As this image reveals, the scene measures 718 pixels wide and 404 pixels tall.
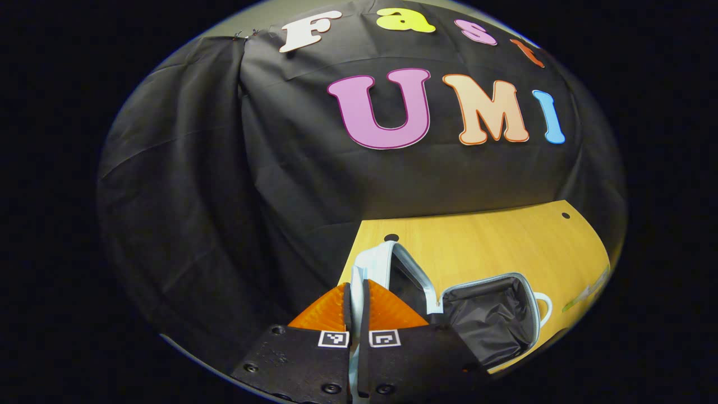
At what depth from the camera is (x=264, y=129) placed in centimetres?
58.1

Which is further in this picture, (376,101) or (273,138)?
(273,138)

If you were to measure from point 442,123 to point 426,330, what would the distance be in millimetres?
600

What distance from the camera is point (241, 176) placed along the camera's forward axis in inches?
21.37

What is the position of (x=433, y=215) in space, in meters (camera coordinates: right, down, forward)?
(0.304, 0.043, 0.684)

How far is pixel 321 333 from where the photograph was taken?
6.2cm

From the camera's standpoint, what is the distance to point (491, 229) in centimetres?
53.1

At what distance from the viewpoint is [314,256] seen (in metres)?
0.88

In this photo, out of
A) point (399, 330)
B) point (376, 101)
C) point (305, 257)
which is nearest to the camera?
point (399, 330)

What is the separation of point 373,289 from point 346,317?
0.04m

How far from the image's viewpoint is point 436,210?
0.67m

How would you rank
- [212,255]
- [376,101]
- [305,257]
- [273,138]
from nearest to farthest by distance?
1. [212,255]
2. [376,101]
3. [273,138]
4. [305,257]

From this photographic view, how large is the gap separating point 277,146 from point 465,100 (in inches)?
27.89

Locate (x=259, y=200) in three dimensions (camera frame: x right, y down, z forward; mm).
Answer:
(-400, -24, 642)

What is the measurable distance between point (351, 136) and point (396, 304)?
57.5 centimetres

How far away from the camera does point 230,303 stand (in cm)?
37.7

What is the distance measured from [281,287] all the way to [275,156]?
61.9 centimetres

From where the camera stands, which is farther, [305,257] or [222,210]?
[305,257]

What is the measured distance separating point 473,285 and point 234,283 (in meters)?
0.68

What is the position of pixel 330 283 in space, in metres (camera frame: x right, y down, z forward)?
(-0.170, 0.514, 0.955)

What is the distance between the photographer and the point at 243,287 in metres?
0.45

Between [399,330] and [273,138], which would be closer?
[399,330]

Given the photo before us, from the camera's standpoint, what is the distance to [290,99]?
0.51m
